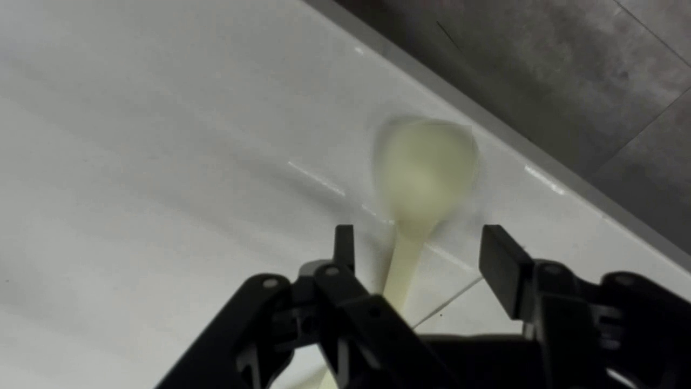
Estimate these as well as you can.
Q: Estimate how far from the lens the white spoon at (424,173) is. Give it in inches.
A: 7 in
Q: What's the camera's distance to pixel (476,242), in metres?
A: 0.19 m
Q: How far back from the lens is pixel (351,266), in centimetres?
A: 13 cm
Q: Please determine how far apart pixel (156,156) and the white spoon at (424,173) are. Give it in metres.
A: 0.12 m
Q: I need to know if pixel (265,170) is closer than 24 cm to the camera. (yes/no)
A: Yes
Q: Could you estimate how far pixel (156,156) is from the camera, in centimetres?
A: 19 cm
